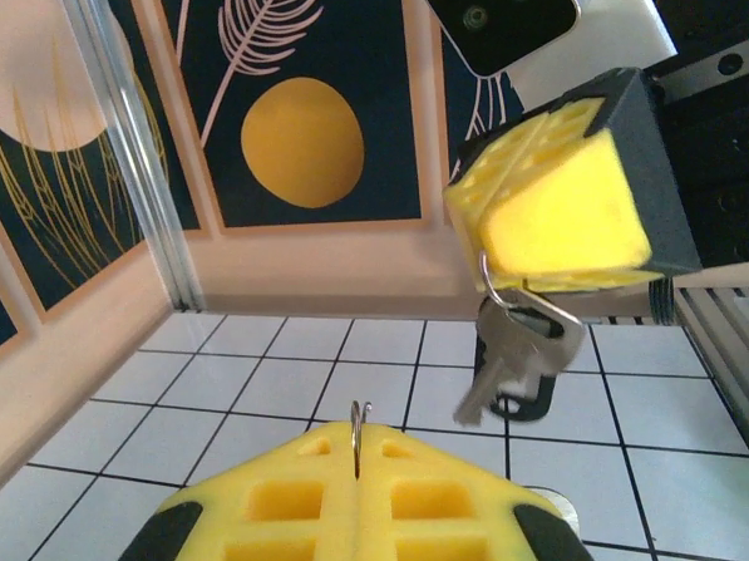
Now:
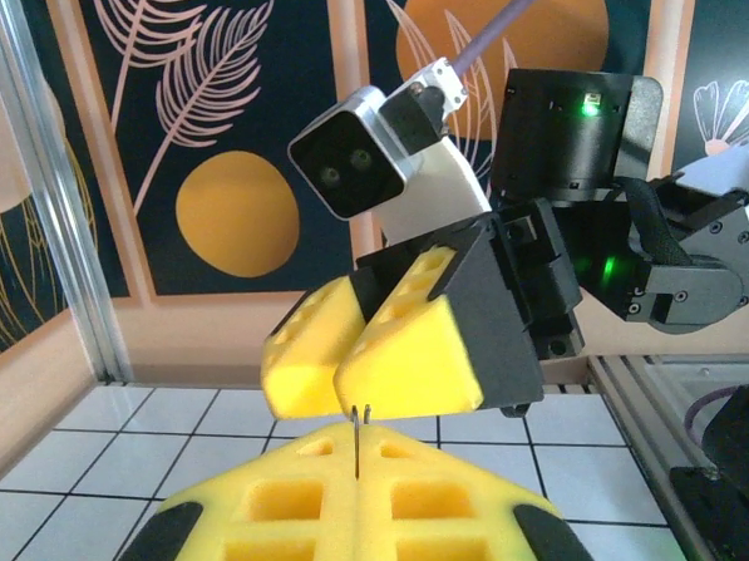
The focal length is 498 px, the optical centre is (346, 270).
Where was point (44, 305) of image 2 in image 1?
[123, 236]
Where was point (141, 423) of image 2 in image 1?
[214, 346]
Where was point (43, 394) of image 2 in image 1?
[127, 319]
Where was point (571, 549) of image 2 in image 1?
on the gripper
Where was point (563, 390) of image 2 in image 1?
[640, 322]
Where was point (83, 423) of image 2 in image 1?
[163, 345]
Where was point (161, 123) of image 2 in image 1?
[224, 51]
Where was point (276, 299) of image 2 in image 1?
[340, 229]
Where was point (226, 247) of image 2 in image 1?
[291, 178]
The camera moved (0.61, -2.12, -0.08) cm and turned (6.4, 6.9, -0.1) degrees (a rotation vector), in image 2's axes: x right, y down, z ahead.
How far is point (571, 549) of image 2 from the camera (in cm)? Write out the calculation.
Match in image 1: it moves with the camera, so can't triangulate
Depth ≈ 5.6 cm
